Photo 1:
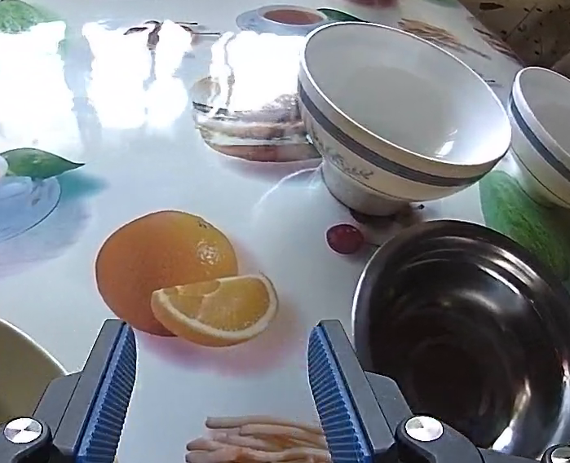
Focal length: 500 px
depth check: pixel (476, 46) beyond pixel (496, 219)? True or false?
true
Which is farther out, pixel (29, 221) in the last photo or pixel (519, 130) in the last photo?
The more distant is pixel (519, 130) in the last photo.
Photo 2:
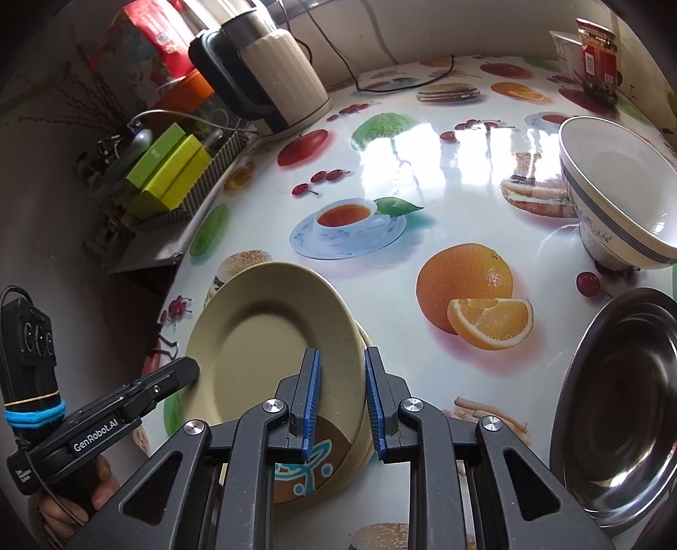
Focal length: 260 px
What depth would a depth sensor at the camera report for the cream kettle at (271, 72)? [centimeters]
Maybe 27.7 centimeters.
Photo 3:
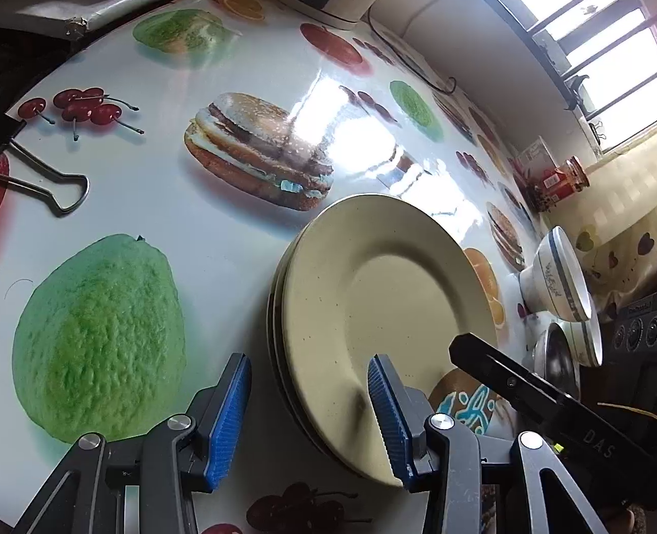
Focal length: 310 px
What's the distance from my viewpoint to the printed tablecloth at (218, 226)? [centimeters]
Somewhere near 14.1 centimeters.
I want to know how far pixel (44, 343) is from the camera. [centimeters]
Around 7.9 centimeters.
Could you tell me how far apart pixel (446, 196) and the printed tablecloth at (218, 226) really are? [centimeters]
roughly 22.1 centimeters
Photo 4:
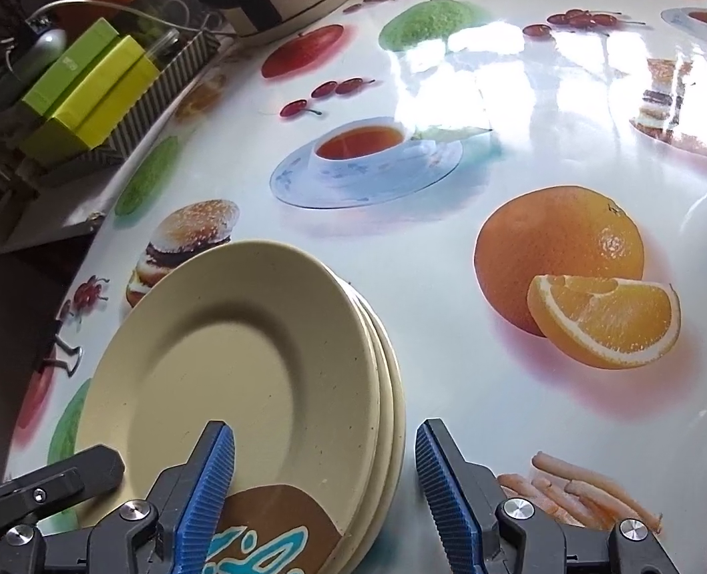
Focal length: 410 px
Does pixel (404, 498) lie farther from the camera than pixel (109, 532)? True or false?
true
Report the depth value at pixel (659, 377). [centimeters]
9.9 centimeters or so.
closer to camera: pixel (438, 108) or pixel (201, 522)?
It looks like pixel (201, 522) is nearer.
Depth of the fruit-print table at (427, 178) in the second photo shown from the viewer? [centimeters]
Roughly 20.5 centimeters from the viewpoint.
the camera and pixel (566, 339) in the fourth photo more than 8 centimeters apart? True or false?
true
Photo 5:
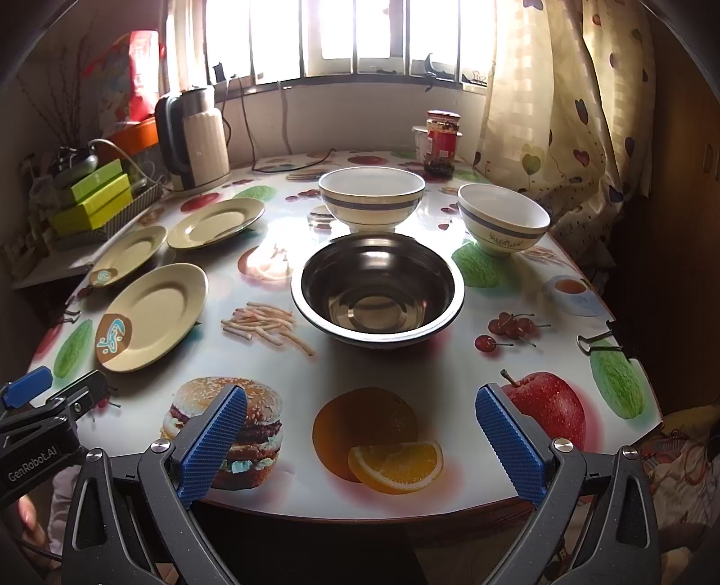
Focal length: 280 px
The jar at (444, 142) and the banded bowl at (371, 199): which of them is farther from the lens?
The jar is more distant.
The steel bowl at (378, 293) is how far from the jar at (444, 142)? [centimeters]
Estimated: 39.4 centimeters.
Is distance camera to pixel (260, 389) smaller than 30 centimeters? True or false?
true
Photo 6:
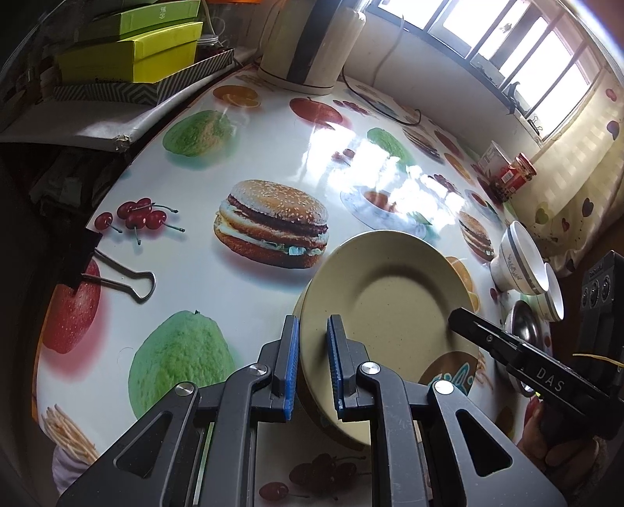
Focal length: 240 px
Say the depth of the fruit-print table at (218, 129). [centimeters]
Maybe 22.3 centimeters.
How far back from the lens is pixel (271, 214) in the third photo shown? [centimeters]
I'd estimate 16.0 centimeters.
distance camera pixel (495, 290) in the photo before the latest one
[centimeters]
About 24.8 centimeters from the camera.
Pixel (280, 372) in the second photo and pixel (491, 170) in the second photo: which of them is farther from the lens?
Pixel (491, 170) in the second photo.
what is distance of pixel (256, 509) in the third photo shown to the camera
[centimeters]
It's 10.0 centimeters away.
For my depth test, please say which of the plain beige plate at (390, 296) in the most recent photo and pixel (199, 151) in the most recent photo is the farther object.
It would be pixel (199, 151) in the most recent photo.
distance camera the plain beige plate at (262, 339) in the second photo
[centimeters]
Depth: 15.5 centimeters.
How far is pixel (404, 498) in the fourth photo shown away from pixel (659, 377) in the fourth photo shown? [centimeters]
About 9.0 centimeters apart.
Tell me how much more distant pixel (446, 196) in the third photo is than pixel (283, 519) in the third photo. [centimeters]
17.6 centimeters.
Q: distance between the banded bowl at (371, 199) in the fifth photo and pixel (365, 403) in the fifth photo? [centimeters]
Straight line: 16.8 centimeters.
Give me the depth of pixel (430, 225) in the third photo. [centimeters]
Roughly 18.0 centimeters from the viewpoint.
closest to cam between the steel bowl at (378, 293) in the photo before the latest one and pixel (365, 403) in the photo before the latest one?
I'd say pixel (365, 403) in the photo before the latest one.
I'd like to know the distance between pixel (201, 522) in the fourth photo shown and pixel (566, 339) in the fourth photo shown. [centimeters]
approx 11.7 centimeters
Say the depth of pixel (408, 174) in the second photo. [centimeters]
21.7 centimeters from the camera.
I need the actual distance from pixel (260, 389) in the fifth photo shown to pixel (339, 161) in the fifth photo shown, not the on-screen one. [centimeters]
About 56.7 centimeters.
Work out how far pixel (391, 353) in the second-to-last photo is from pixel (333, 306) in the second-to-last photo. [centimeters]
I'd say 6.3 centimeters.
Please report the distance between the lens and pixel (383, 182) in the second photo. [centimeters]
22.6 centimeters or so.
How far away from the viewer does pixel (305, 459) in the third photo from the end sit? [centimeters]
It's 10.8 centimeters away.
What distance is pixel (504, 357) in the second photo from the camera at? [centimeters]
Somewhere near 12.2 centimeters.
